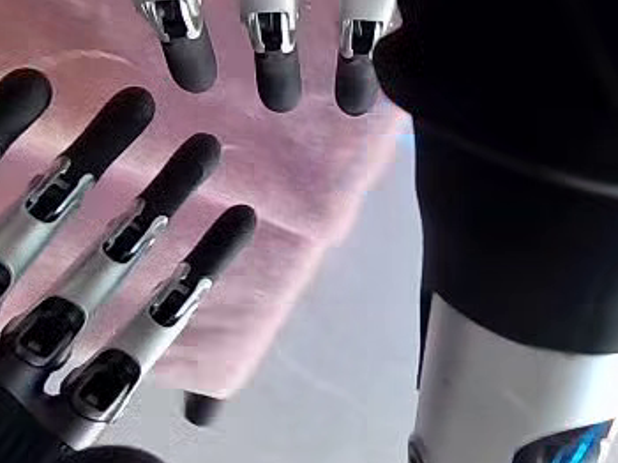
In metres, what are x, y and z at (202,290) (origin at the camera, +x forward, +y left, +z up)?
(0.191, 0.035, -0.019)

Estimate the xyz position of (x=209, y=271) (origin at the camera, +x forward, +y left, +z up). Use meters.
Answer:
(0.194, 0.033, -0.013)

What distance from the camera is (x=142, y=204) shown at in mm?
191

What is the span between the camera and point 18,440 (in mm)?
95

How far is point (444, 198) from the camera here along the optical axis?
0.062 meters

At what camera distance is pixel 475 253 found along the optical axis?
61 millimetres

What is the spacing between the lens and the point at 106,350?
0.169m

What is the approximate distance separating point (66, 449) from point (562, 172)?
0.095 metres

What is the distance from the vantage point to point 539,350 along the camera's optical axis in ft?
0.200

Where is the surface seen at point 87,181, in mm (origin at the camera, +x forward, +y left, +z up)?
(182, 70, 17)

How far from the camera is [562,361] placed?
0.195 feet

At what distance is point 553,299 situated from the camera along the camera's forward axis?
5.7 centimetres

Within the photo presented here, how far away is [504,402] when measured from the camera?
0.220 feet

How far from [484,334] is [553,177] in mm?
25

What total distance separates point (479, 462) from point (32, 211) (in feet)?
0.488
